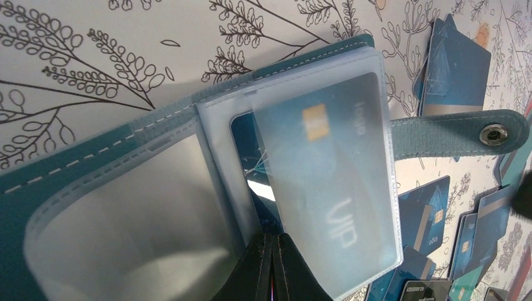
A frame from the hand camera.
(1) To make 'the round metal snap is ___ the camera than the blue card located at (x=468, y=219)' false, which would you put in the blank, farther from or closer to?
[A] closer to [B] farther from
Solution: [B] farther from
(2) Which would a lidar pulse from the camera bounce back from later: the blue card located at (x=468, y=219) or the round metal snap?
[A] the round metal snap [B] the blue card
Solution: [B] the blue card
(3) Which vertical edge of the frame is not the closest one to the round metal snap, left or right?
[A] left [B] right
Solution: [A] left
